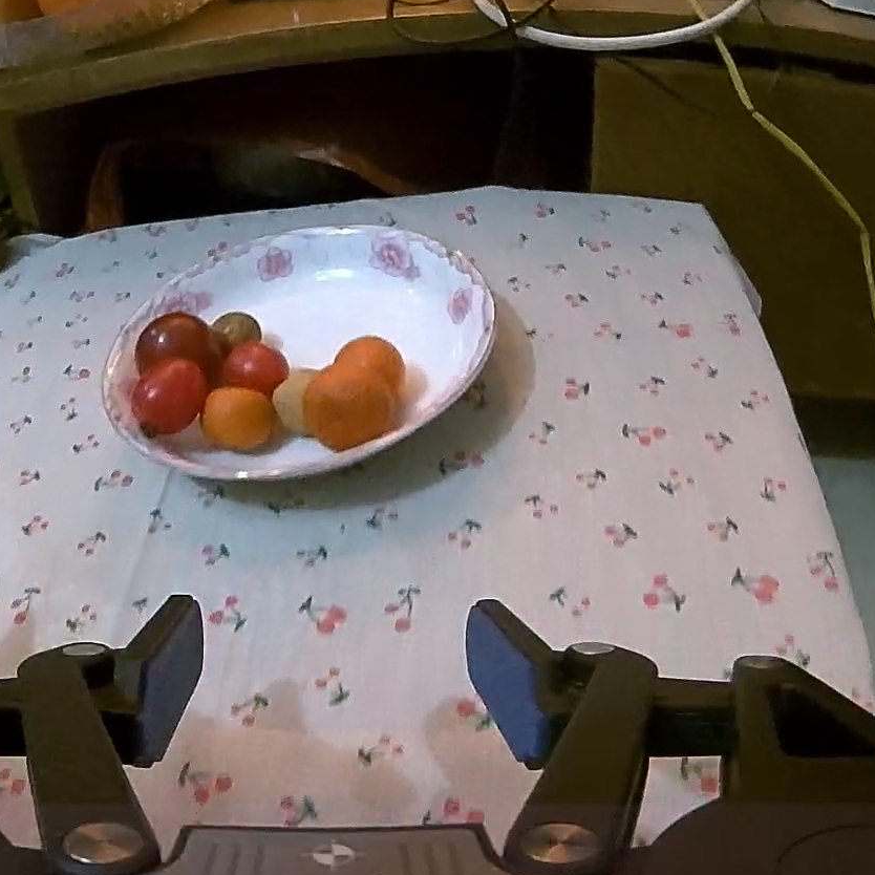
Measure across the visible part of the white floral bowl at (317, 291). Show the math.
True size ≈ 18.0 cm
Edges: (104, 401), (494, 307)
Size in pixels = √((494 - 104)² + (401 - 307)²) = 401 px
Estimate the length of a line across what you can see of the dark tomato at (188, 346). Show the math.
True size ≈ 3.8 cm
Edges: (139, 339), (219, 352)
Size in pixels = √((219 - 139)² + (352 - 339)²) = 81 px
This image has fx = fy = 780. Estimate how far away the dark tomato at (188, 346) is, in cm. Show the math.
Distance from the camera = focal length × true size / size in pixels = 780 × 3.8 / 81 = 36.6 cm
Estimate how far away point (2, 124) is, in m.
0.496
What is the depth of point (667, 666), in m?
0.233
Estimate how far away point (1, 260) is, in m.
0.532
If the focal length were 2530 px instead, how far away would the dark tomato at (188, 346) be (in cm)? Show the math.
Distance from the camera = focal length × true size / size in pixels = 2530 × 3.8 / 81 = 118.7 cm
